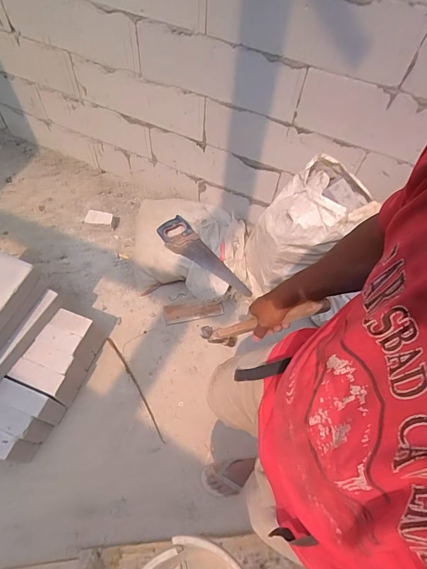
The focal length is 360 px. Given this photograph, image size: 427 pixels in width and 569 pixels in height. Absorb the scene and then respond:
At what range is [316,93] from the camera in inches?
46.38

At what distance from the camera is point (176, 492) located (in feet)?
4.025

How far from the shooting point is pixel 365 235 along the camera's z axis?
570mm

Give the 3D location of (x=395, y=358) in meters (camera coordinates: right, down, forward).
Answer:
(0.145, 0.059, 0.299)

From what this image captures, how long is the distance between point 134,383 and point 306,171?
3.309ft

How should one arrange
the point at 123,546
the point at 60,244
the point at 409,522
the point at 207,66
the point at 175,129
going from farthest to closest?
the point at 60,244 > the point at 175,129 > the point at 207,66 > the point at 123,546 > the point at 409,522

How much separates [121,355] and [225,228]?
68.6 cm

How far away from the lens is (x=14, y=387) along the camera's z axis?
1.187 m

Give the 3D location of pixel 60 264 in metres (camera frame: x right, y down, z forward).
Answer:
(-0.700, -0.092, 1.636)

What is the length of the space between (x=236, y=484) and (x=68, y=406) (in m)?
0.666

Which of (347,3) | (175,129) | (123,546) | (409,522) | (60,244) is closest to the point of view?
(409,522)

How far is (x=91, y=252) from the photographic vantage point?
167.5 centimetres

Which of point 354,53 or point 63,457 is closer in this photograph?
point 354,53

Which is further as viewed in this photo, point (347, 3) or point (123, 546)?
point (123, 546)

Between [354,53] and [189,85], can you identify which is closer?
[354,53]

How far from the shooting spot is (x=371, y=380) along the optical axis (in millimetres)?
321

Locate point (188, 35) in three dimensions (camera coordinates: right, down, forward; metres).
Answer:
(-0.082, -0.800, 1.188)

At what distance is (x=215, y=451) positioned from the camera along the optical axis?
4.261 ft

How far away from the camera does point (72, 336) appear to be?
1286mm

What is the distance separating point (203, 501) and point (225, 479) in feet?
0.328

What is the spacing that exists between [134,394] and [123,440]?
167 mm

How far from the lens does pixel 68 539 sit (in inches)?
44.25

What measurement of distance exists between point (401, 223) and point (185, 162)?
1395 millimetres
